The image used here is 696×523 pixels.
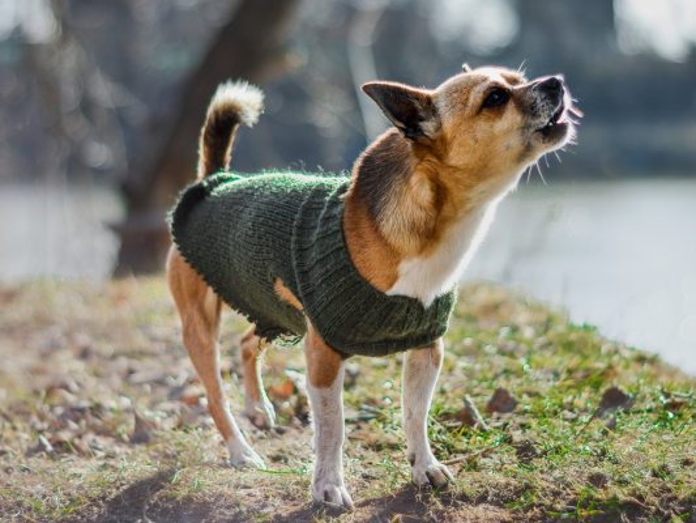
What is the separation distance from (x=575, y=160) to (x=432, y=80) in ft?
29.4

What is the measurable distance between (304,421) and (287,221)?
129 centimetres

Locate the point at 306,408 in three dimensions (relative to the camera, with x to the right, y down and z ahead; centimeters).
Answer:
(-22, 79, 356)

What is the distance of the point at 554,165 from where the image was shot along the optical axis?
19654 millimetres

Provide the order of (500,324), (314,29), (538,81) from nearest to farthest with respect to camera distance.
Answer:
(538,81) → (500,324) → (314,29)

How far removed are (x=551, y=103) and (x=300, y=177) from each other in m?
1.18

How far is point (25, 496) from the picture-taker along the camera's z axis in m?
2.61

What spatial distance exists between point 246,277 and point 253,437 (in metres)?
0.90

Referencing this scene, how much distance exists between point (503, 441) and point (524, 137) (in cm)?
131

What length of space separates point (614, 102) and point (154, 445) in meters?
19.4

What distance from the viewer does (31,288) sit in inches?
288

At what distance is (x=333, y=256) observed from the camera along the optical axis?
2.46 metres

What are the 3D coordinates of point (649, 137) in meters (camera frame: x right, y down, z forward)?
(8.91, -3.65, 19.49)

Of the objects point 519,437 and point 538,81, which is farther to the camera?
point 519,437

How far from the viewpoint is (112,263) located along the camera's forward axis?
28.4 feet

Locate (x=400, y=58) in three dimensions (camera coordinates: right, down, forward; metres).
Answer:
(1.10, -4.26, 13.95)

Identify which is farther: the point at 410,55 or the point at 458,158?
the point at 410,55

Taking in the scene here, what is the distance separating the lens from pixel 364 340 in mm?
2486

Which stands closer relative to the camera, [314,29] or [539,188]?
[314,29]

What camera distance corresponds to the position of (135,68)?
16240 millimetres

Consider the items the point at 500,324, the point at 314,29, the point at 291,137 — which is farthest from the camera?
the point at 291,137

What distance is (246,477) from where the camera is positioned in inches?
108

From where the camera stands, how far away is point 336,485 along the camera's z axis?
2.51 m
